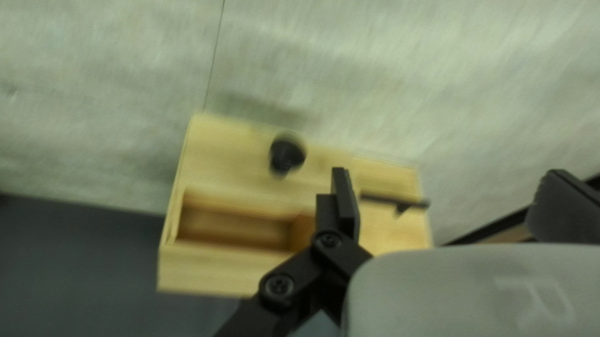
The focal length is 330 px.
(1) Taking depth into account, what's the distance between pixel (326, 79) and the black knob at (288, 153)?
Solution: 0.134 m.
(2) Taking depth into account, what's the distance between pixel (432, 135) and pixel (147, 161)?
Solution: 0.416 m.
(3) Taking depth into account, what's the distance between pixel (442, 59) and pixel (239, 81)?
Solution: 0.216 m.
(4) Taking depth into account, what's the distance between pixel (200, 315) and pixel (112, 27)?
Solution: 0.530 m.
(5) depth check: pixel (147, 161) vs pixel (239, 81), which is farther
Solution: Pixel (147, 161).
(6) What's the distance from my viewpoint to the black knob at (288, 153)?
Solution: 0.272 m.
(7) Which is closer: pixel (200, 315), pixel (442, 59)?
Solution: Pixel (442, 59).
